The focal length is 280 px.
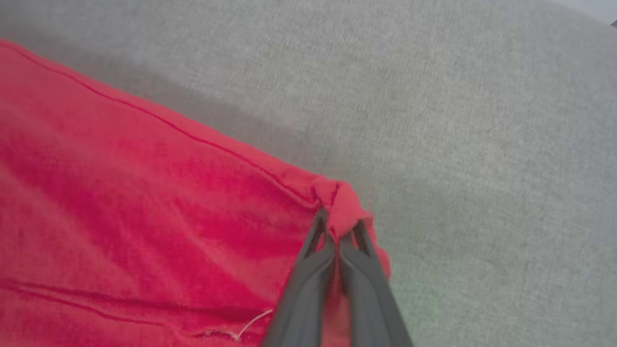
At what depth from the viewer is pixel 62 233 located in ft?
0.52

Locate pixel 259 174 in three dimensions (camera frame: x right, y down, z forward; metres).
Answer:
(-0.026, 0.001, 0.156)

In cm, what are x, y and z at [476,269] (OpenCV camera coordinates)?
(10.1, 5.8, 16.3)

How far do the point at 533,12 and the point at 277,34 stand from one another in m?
0.20

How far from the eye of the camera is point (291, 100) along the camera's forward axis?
18.1 centimetres

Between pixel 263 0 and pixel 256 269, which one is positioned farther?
pixel 263 0

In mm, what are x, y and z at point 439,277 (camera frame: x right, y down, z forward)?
(77, 61, 163)

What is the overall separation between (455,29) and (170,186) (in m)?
0.22

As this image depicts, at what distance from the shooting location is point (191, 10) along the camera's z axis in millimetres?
196

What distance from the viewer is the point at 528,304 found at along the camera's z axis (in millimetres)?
160

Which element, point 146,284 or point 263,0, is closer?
point 146,284

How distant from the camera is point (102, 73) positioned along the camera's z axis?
0.612 ft

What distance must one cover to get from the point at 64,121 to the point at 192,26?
0.10 meters

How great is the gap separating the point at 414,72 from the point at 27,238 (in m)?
0.25

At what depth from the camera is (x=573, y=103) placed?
0.18 metres

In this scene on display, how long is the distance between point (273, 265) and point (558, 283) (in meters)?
0.17

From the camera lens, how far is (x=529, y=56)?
193 millimetres

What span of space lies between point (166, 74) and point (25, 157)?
0.291 feet

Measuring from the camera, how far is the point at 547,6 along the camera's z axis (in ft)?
0.68

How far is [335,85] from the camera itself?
0.602 feet
